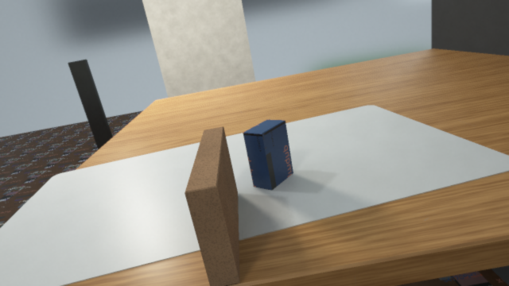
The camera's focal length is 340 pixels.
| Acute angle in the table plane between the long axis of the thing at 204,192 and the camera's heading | 0 deg |
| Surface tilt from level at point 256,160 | 90 deg |
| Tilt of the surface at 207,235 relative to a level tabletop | 90 deg |
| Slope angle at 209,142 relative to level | 0 deg |
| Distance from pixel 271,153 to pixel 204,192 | 0.16m |
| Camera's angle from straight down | 71 deg |
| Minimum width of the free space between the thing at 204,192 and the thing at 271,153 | 0.02m |
